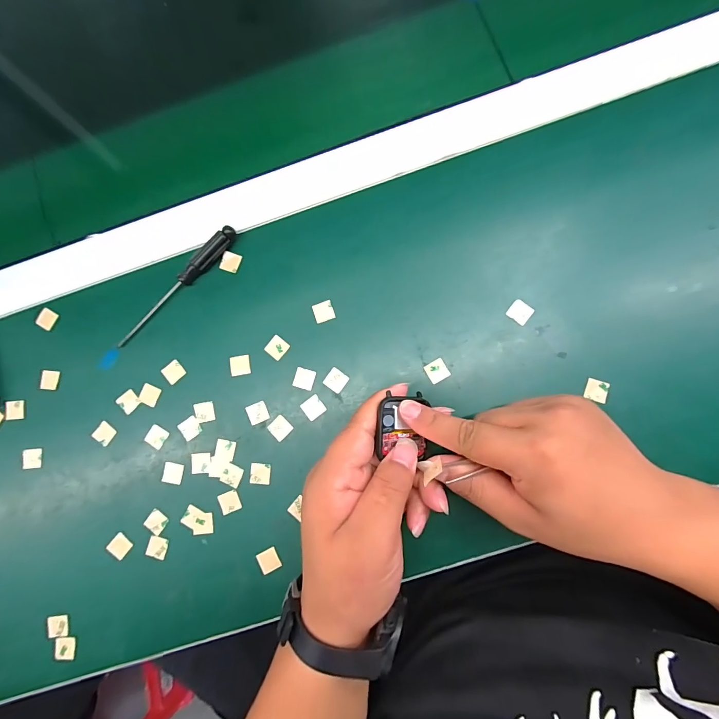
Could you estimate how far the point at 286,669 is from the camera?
23.6 cm

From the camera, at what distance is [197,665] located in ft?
1.173

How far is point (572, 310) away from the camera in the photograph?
277mm

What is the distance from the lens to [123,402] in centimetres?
30.0

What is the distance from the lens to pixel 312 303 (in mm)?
295

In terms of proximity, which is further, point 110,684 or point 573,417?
point 110,684

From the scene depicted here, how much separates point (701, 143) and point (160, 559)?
526 millimetres

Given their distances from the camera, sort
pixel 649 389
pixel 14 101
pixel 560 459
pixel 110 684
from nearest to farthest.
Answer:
pixel 560 459, pixel 649 389, pixel 14 101, pixel 110 684

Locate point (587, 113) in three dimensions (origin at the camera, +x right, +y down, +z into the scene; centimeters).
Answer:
(18.3, -19.7, 29.5)

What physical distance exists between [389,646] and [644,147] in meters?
0.398

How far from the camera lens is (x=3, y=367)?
317 millimetres

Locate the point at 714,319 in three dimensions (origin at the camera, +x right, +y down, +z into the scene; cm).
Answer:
(26.3, -3.0, 27.2)

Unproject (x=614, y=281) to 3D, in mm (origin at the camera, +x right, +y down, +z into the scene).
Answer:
(193, -59, 277)

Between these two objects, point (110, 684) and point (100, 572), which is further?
point (110, 684)

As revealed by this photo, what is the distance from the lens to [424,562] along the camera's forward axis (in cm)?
26.3

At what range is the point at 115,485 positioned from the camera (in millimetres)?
298

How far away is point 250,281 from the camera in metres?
0.303

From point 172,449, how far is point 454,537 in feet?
0.747

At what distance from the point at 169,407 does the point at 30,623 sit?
0.205 m

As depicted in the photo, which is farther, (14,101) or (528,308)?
(14,101)

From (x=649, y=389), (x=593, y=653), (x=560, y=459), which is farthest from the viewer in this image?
(x=649, y=389)

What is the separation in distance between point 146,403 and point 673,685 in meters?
0.384

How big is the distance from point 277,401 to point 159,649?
0.658ft
